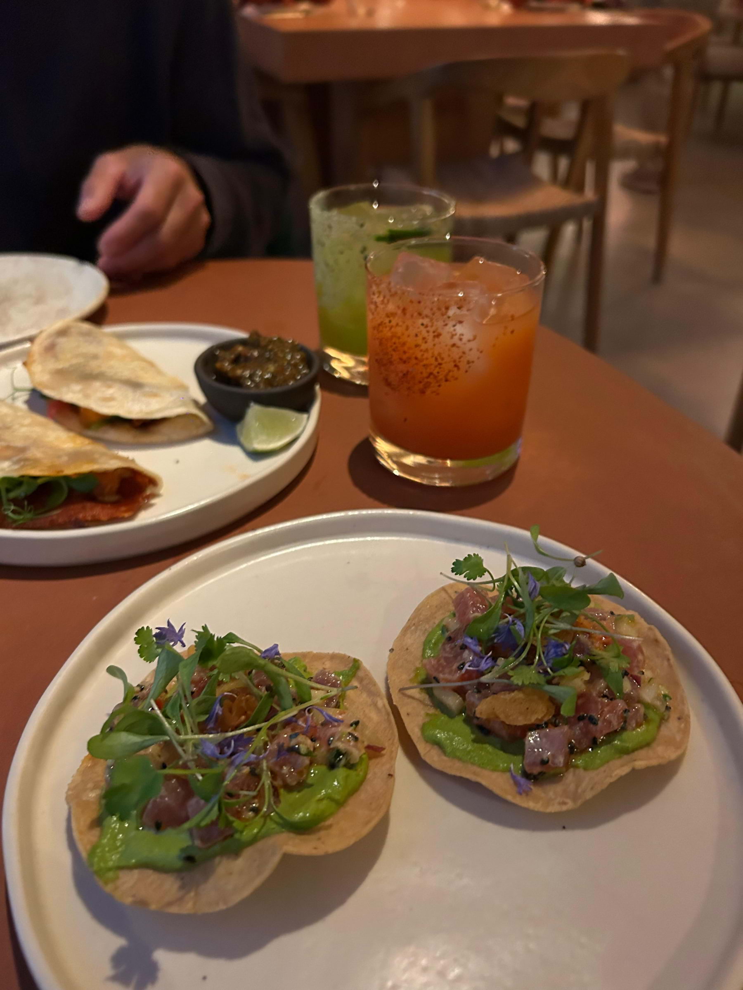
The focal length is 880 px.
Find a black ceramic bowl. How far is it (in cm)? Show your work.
Pixel: (261, 396)
Opposite edges: (198, 382), (314, 390)
Size in pixels = √((314 − 198)² + (390 − 382)²) = 116 px
True size ≈ 5.8 cm
Distance = focal length × true size / size in pixels = 880 × 5.8 / 116 = 44.0 cm
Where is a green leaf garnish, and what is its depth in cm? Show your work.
Pixel: (131, 786)
Opposite edges: (108, 814), (150, 761)
Size in pixels = √((150 − 108)² + (814 − 761)²) = 68 px
True size ≈ 2.1 cm
Distance = focal length × true size / size in pixels = 880 × 2.1 / 68 = 27.2 cm
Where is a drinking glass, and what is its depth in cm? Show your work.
Pixel: (450, 354)
Opposite edges: (440, 483), (460, 238)
Size in pixels = √((460 − 440)² + (483 − 238)²) = 246 px
True size ≈ 11.1 cm
Distance = focal length × true size / size in pixels = 880 × 11.1 / 246 = 39.7 cm
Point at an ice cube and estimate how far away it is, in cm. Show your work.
Pixel: (491, 275)
Opposite edges: (460, 268), (527, 282)
Size in pixels = √((527 − 460)² + (282 − 268)²) = 68 px
True size ≈ 3.1 cm
Distance = focal length × true size / size in pixels = 880 × 3.1 / 68 = 40.1 cm
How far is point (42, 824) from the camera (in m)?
0.280
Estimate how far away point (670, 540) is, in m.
0.380
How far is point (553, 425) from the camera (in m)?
0.459
